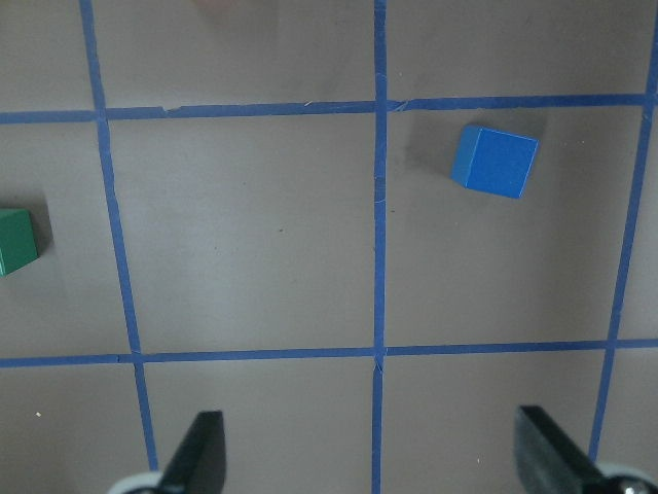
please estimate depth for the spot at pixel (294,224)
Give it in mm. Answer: 449
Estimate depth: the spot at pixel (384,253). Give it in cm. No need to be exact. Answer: 46
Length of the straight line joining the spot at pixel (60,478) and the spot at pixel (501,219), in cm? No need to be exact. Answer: 55
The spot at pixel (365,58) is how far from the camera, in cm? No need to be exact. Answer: 41
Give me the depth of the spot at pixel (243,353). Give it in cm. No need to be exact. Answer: 49
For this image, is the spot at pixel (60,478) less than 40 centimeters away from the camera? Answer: No.
